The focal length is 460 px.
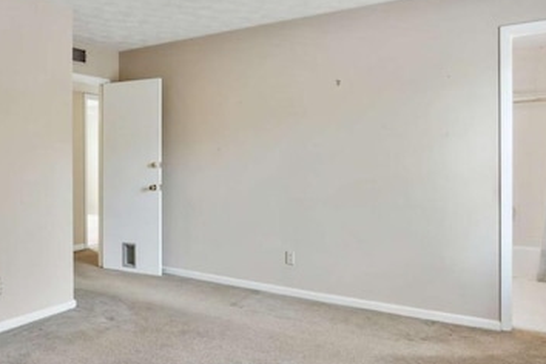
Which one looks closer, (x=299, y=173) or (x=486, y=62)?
(x=486, y=62)

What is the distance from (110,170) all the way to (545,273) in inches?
175

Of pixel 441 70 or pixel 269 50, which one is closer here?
pixel 441 70

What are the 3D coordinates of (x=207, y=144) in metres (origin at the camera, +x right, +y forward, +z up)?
(-0.64, 4.40, 0.37)

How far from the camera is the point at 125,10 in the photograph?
3.46 metres

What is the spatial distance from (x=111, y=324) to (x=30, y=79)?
184 centimetres

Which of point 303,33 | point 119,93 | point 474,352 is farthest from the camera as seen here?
point 119,93

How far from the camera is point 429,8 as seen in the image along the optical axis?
3.41 m

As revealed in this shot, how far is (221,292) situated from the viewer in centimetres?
407

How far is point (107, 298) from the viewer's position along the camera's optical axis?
377 centimetres

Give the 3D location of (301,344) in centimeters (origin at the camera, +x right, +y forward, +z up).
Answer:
(17, 301, -103)

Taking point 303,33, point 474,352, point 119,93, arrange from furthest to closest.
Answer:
point 119,93 > point 303,33 > point 474,352

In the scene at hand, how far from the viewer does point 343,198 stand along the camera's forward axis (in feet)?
12.5

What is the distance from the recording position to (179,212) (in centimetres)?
457

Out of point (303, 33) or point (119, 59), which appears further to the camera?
point (119, 59)

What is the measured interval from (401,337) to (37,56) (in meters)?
3.19

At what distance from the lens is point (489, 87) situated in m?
3.28

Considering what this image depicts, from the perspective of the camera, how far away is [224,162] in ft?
14.2

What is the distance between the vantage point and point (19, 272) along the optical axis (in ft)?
10.2

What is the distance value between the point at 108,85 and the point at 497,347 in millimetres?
4036

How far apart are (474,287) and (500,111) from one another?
1.23 metres

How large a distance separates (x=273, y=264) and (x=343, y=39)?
78.3 inches

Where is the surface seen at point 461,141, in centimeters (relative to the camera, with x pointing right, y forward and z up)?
(132, 339, 30)
